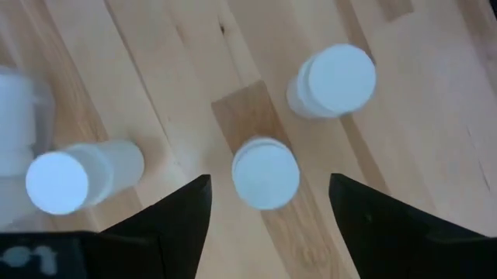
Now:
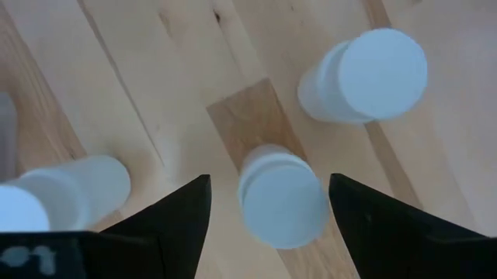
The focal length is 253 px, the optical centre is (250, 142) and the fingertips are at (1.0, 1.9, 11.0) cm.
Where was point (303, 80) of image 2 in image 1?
[290, 83]
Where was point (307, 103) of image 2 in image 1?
[293, 101]
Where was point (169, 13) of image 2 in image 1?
[183, 25]
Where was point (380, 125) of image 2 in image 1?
[353, 120]
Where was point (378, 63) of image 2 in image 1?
[339, 72]
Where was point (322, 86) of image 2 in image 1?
[301, 88]
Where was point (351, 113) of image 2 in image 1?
[324, 110]
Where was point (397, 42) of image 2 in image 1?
[352, 55]
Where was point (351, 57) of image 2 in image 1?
[319, 67]
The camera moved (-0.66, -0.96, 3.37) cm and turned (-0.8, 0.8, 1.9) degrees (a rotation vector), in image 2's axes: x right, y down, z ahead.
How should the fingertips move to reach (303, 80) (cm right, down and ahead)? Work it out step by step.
In image 1: (290, 83)
Lens distortion: small
Corrected for the turn = (290, 83) rotated by (0.8, -0.8, -1.9) degrees = (284, 78)
Disparity in x = 284 − 303 = -19 px
Pixels from centre = 284 − 250 = 34 px
Depth = (focal length × move right − pixels from centre × move ahead) / disparity = (253 × (-0.66) − 34 × 3.37) / (-19) = (-166.98 − 114.58) / (-19) = -281.56 / (-19) = 14.8 cm
Right of the camera = (x − centre x) × depth / focal length = (303 − 250) × 14.8 / 253 = 3.1 cm
Down from the camera = (y − centre y) × depth / focal length = (80 − 142) × 14.8 / 253 = -3.6 cm
From the fingertips = (right, down, depth) − fingertips = (3.1, -3.6, 14.8) − (1.0, 1.9, 11.0) = (2.1, -5.5, 3.8) cm
Between the fingers? no
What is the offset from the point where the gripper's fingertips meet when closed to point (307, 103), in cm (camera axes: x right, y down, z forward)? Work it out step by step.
In image 1: (293, 101)
Lens distortion: small
Corrected for the turn = (293, 101) rotated by (0.8, -0.8, -1.9) degrees = (288, 96)
Disparity in x = 288 − 307 = -19 px
Pixels from centre = 288 − 250 = 38 px
Depth = (focal length × move right − pixels from centre × move ahead) / disparity = (253 × (-0.66) − 38 × 3.37) / (-19) = (-166.98 − 128.06) / (-19) = -295.04 / (-19) = 15.5 cm
Right of the camera = (x − centre x) × depth / focal length = (307 − 250) × 15.5 / 253 = 3.5 cm
Down from the camera = (y − centre y) × depth / focal length = (103 − 142) × 15.5 / 253 = -2.4 cm
From the fingertips = (right, down, depth) − fingertips = (3.5, -2.4, 15.5) − (1.0, 1.9, 11.0) = (2.5, -4.3, 4.5) cm
Between the fingers? no
